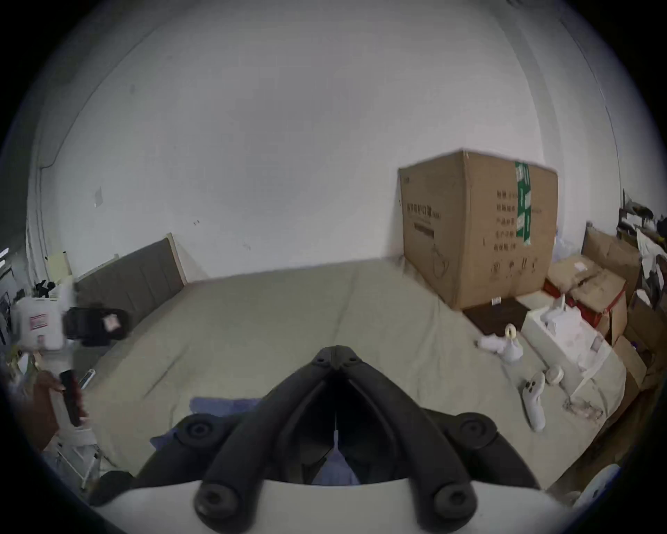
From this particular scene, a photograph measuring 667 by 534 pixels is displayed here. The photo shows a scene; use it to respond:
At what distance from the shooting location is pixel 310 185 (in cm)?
100.2

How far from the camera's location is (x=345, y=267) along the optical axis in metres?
1.051

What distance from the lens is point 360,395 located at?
0.069 metres

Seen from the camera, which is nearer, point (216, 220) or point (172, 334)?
point (172, 334)

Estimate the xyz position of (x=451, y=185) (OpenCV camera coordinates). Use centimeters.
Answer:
(36.2, -24.9, 50.1)

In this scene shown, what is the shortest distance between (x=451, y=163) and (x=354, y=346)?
60.3 cm

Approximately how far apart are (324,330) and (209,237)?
1002 millimetres

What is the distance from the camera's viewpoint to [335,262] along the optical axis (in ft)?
3.782

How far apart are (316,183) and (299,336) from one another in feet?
2.583

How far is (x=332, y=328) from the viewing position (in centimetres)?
58.7

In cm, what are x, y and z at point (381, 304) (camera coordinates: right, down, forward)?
(17.2, 13.1, 67.7)

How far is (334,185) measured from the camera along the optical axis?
100.1 cm

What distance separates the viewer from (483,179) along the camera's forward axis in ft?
1.361

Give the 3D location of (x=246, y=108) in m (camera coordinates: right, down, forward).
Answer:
(-0.499, -0.906, 0.814)

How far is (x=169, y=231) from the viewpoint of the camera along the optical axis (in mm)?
1073

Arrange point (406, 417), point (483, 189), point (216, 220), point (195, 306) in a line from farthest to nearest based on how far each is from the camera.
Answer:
point (216, 220), point (195, 306), point (483, 189), point (406, 417)

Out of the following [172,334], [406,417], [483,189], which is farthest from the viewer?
[172,334]

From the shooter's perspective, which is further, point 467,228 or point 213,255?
point 213,255

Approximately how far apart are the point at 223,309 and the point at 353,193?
2.847 feet

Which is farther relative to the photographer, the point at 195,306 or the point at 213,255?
the point at 213,255

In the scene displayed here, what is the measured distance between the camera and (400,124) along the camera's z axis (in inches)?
33.72

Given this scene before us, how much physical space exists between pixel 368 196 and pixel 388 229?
222 millimetres

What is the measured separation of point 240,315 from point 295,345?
1.053 feet
